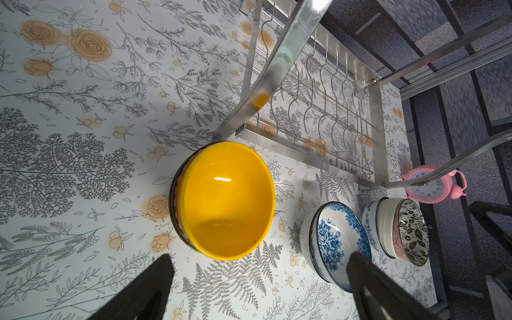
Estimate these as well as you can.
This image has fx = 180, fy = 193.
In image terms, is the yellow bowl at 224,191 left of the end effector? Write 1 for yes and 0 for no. 1
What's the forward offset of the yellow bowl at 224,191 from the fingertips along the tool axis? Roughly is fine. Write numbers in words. one hundred twenty-four millimetres
